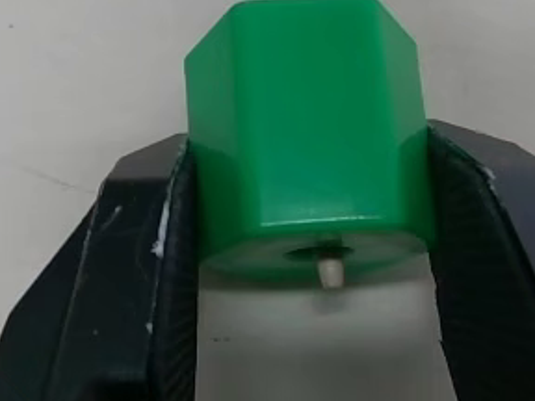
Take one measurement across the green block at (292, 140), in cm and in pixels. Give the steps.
True size ≈ 2.9 cm
Opposite edges: (192, 148), (425, 130)
Size in the image = √((425 − 192)² + (148 − 130)²) = 234 px
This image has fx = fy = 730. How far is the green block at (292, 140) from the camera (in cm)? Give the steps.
Depth = focal length × true size ÷ size in the image = 730 × 2.9 ÷ 234 = 9.0 cm
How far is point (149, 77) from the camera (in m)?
0.109
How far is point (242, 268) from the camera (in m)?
0.089
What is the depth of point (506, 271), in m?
0.066
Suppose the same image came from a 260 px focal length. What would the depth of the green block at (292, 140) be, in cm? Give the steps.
Depth = focal length × true size ÷ size in the image = 260 × 2.9 ÷ 234 = 3.2 cm
